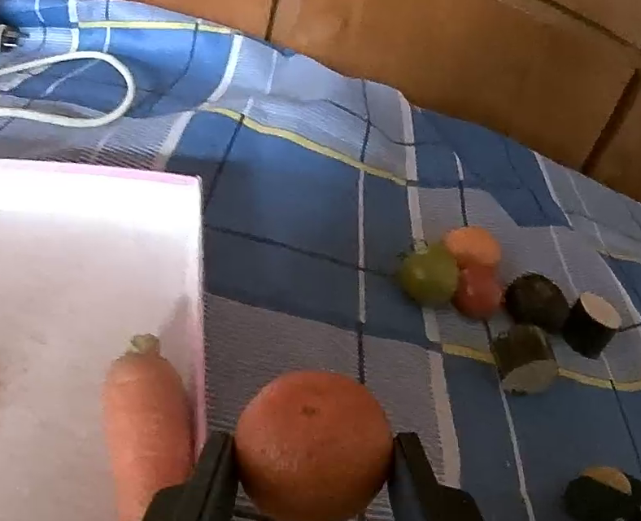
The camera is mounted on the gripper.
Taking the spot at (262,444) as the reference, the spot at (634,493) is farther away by 81 mm.
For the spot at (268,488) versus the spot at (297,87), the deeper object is the spot at (297,87).
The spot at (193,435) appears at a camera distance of 149 mm.
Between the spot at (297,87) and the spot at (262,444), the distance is 354 mm.
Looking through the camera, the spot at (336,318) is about 245 mm away.
